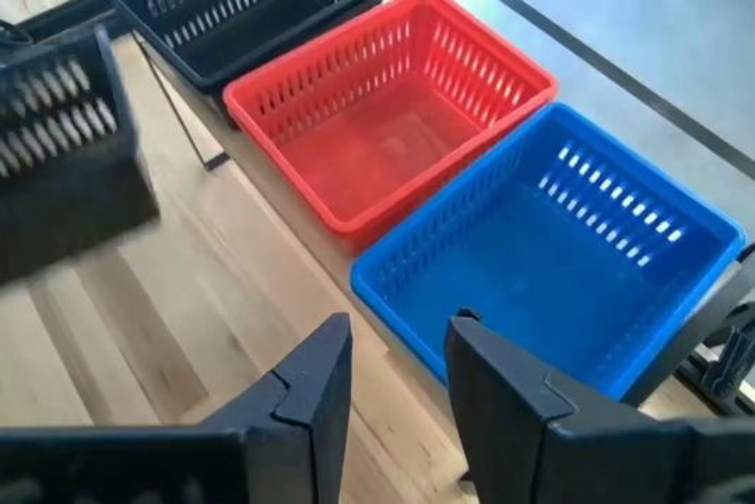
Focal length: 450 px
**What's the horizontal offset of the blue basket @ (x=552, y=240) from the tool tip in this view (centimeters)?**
10.8 centimeters right

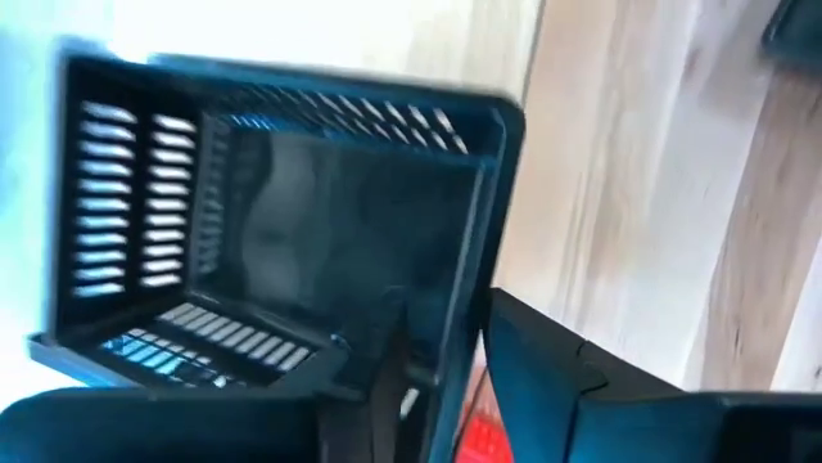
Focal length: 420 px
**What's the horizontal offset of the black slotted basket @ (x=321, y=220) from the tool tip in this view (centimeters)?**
5.0 centimeters left

